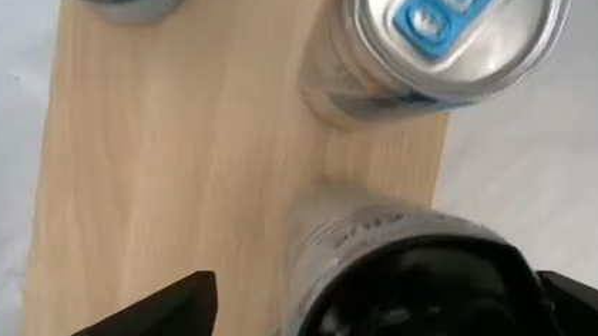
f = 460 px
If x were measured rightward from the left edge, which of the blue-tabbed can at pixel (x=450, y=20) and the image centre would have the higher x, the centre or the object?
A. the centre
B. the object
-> B
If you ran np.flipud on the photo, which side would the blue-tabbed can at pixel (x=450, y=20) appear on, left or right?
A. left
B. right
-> B
